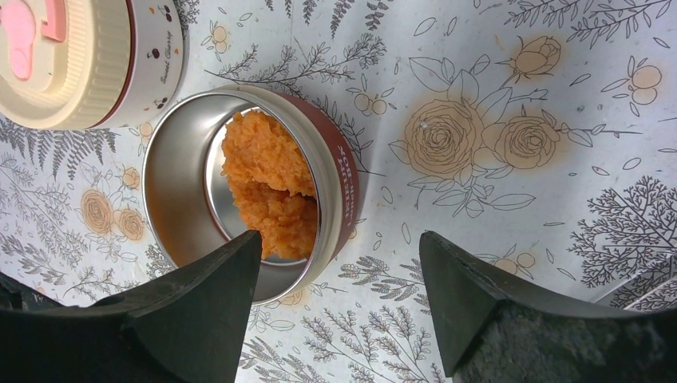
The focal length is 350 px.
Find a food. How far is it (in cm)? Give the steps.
Pixel: (267, 171)
Endpoints: (244, 116), (300, 258)
Size in pixels = √((300 − 244)² + (258 − 116)²) = 153 px
Actual size ≈ 7.8 cm
Distance = focal length × actual size ÷ size in pixels = 350 × 7.8 ÷ 153 = 17.8 cm
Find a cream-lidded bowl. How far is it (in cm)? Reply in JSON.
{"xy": [193, 215], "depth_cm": 21.8}
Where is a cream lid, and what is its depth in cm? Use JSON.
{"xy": [64, 36], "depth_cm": 18.3}
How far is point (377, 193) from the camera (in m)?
0.201
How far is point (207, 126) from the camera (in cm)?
20.5
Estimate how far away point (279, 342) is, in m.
0.249
